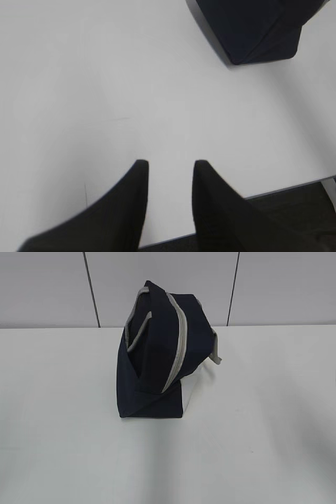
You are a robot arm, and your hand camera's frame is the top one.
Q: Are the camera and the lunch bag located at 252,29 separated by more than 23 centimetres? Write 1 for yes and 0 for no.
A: 1
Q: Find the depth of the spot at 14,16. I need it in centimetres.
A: 55.0 centimetres
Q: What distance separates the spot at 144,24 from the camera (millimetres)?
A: 537 millimetres
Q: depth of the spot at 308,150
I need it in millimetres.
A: 391 millimetres
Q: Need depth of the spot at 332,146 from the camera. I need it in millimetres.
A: 394 millimetres
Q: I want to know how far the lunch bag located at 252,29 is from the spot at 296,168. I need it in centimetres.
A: 22.9 centimetres
